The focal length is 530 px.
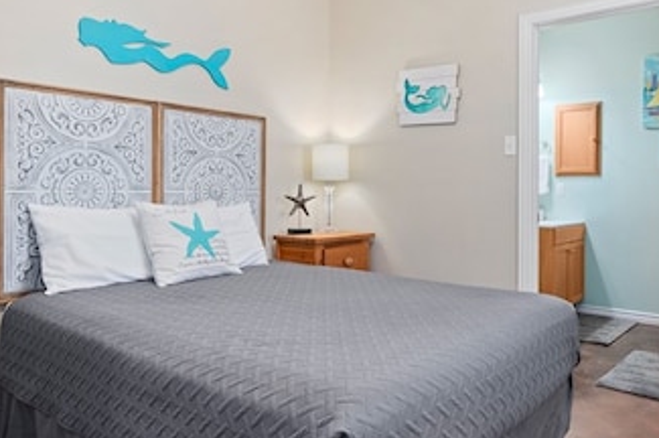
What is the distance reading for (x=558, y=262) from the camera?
13.0 feet

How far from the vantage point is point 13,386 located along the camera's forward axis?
7.03ft

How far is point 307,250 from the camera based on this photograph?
10.9 feet

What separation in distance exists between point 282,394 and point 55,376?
3.52 ft

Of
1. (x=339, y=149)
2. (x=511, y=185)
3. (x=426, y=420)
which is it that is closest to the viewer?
(x=426, y=420)

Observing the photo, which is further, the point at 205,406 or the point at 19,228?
the point at 19,228

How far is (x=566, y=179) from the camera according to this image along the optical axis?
4.48m

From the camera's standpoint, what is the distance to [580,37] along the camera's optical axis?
4259 mm

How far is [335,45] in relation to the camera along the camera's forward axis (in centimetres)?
391

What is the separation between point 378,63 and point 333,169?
2.63 ft

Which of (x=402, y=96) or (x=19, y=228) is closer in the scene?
(x=19, y=228)

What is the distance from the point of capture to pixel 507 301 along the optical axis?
6.32 feet

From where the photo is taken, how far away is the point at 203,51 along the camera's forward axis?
3163 mm

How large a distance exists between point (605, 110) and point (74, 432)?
4.25 metres

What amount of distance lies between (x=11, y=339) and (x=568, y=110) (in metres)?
4.23

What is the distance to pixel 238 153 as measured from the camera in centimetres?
335

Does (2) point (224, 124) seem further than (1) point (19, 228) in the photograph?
Yes

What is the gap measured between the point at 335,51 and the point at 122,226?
2.10 meters

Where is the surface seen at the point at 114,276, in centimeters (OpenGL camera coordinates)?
(-91, -24, -244)

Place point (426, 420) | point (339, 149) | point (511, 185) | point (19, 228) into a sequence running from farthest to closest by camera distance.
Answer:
point (339, 149) > point (511, 185) > point (19, 228) > point (426, 420)

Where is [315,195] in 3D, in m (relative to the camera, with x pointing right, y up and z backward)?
(-0.08, 0.18, -3.90)

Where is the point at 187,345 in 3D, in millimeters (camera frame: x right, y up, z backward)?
(-377, -344, -1529)

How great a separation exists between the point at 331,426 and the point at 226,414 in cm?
30
